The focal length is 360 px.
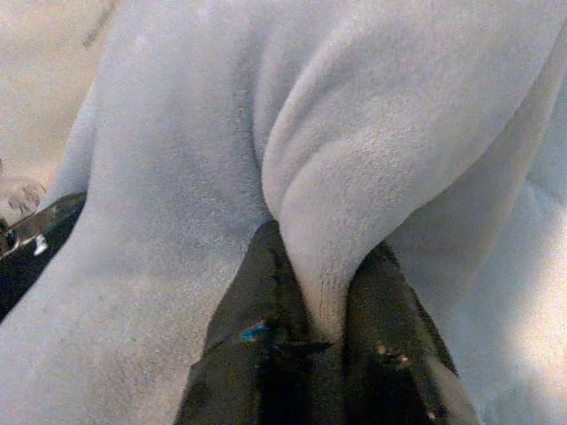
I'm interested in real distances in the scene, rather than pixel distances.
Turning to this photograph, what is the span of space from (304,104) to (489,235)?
7.1 cm

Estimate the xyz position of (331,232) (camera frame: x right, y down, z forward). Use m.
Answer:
(0.009, 0.004, 0.065)

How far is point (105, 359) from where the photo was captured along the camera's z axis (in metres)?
0.087

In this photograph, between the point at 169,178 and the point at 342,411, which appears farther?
the point at 169,178

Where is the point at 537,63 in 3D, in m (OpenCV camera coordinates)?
(0.047, -0.027, 0.066)

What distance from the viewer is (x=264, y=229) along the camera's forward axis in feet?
0.267

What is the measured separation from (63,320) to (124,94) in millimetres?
65

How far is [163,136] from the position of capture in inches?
3.74

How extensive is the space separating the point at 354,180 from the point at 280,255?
2.0cm

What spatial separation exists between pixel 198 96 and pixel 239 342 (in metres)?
0.059

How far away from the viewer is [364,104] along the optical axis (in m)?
0.065

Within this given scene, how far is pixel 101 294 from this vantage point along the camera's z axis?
0.326 feet

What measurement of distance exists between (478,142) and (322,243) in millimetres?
35

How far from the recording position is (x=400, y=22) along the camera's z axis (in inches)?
2.45

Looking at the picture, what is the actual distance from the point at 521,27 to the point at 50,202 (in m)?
0.155

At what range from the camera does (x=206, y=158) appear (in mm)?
92

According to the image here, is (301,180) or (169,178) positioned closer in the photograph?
(301,180)

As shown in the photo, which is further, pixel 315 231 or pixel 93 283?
pixel 93 283

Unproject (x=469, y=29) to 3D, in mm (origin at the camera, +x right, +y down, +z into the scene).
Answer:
(33, -31, 62)

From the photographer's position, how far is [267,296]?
0.063 metres

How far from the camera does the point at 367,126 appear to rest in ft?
0.211
